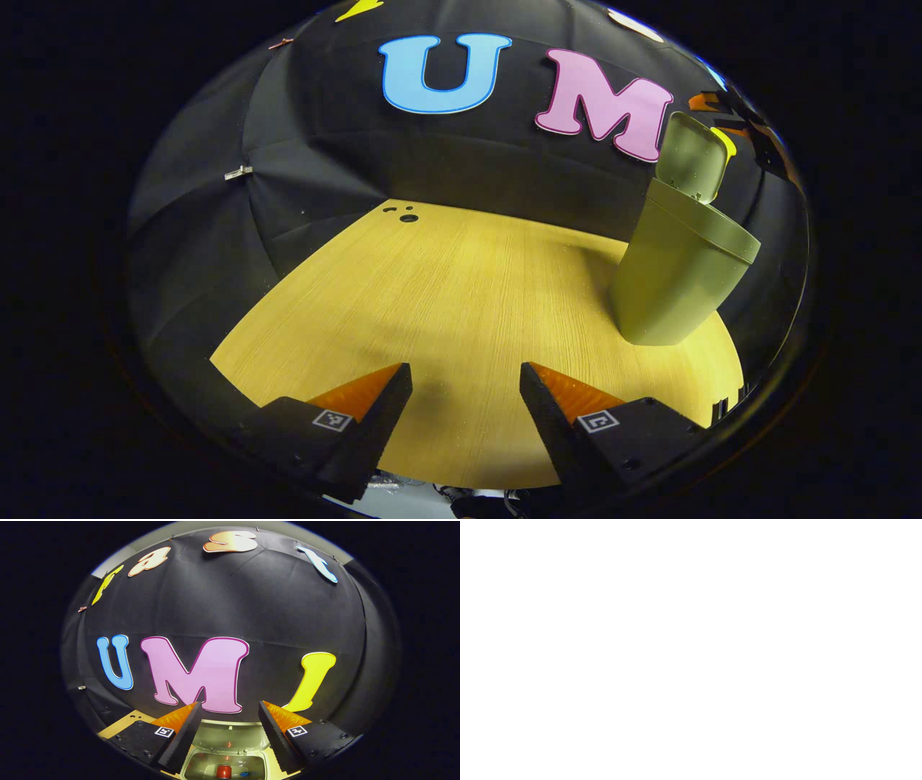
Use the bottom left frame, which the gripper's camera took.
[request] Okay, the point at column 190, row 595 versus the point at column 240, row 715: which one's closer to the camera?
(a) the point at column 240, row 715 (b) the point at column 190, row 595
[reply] (b) the point at column 190, row 595
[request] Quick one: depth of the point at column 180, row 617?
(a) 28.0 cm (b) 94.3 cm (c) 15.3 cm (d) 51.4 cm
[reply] (a) 28.0 cm
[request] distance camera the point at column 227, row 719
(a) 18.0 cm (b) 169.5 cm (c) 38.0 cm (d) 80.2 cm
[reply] (c) 38.0 cm
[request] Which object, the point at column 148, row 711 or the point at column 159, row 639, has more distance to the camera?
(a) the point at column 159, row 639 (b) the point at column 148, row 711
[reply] (b) the point at column 148, row 711
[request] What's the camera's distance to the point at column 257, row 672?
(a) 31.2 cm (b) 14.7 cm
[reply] (a) 31.2 cm
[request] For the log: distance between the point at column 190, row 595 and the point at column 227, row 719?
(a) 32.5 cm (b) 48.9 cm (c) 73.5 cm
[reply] (b) 48.9 cm
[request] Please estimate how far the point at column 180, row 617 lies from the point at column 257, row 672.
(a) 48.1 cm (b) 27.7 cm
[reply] (b) 27.7 cm
